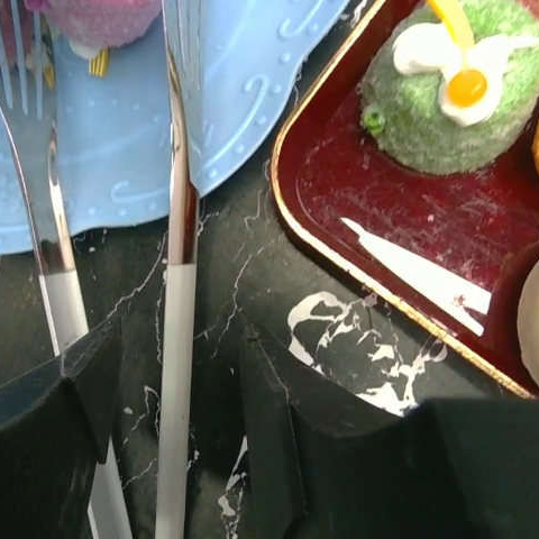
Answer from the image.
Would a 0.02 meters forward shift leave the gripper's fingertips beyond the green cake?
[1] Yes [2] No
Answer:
[2]
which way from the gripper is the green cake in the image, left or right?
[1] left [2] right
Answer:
[2]
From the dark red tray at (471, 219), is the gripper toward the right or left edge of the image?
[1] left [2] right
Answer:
[1]
